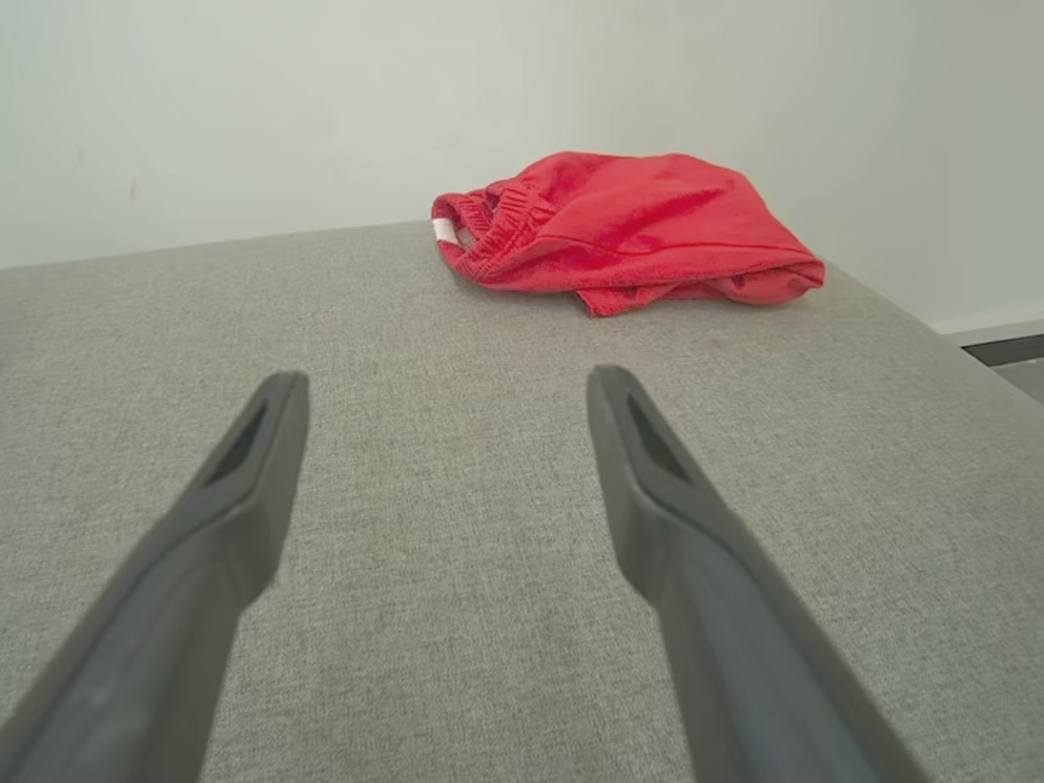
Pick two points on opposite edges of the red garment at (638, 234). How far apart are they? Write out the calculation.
Physical size ~ 19.9 cm
Endpoints: (437, 234), (792, 234)
Apparent size = 792 - 437 = 355 px
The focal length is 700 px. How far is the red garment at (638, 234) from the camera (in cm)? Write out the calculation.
Depth = focal length * physical size / apparent size = 700 * 19.9 / 355 = 39.2 cm
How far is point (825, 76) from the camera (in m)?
0.668
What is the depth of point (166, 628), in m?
0.068
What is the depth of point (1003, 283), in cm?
82.8
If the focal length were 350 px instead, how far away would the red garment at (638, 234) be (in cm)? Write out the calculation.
Depth = focal length * physical size / apparent size = 350 * 19.9 / 355 = 19.6 cm
